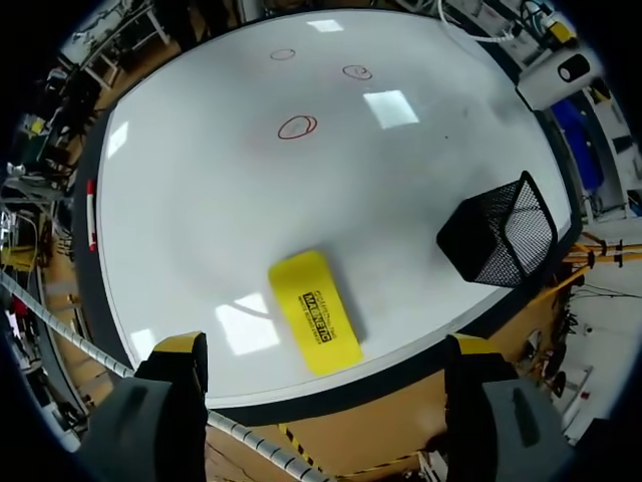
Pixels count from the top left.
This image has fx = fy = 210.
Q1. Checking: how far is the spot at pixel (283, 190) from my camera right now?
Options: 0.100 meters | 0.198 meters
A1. 0.198 meters

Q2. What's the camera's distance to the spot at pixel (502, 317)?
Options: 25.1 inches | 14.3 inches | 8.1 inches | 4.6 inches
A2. 8.1 inches

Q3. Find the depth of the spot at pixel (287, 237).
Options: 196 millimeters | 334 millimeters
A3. 196 millimeters

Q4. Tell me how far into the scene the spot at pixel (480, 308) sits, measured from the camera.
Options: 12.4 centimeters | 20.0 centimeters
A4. 20.0 centimeters

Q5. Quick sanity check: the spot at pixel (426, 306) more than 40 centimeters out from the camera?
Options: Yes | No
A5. No

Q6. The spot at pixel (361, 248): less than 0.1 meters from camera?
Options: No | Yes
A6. No

